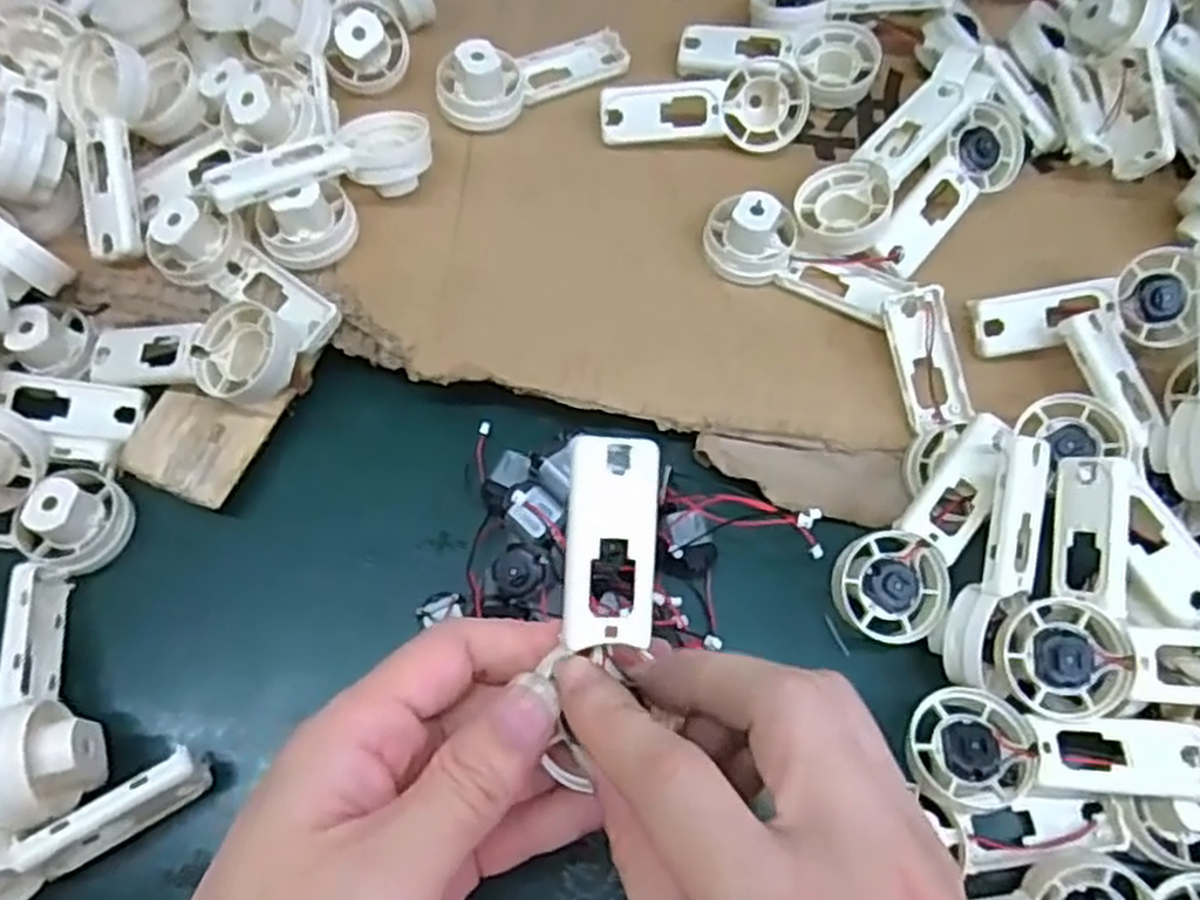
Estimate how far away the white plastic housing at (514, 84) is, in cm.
39.8
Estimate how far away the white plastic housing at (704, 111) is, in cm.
39.6
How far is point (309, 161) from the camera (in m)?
0.345
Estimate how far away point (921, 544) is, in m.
0.311
